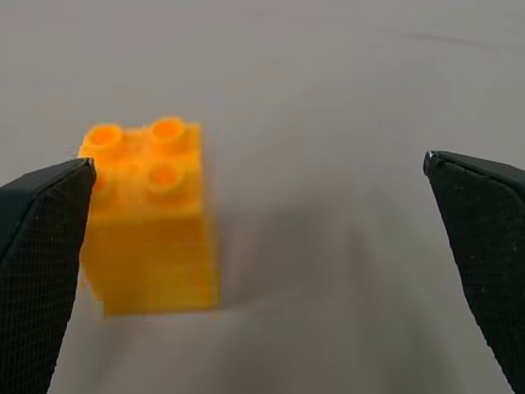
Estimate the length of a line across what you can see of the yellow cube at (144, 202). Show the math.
Actual size ≈ 4.9 cm
Opposite edges: (139, 128), (153, 314)
Apparent size = √((153 − 139)² + (314 − 128)²) = 187 px
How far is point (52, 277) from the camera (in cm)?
7.8
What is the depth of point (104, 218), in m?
0.11
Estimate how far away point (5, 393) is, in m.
0.06
